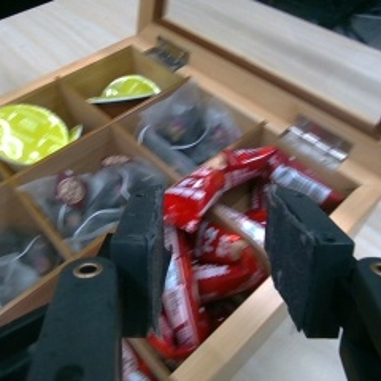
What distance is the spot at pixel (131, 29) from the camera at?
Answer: approximately 44.9cm
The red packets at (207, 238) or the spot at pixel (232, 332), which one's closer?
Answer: the spot at pixel (232, 332)
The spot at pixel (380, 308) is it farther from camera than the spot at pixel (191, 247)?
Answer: no
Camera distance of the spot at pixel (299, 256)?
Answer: approximately 7.9cm
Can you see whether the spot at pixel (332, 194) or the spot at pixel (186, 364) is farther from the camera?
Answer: the spot at pixel (332, 194)
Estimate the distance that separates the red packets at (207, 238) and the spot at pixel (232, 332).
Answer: approximately 5.1cm
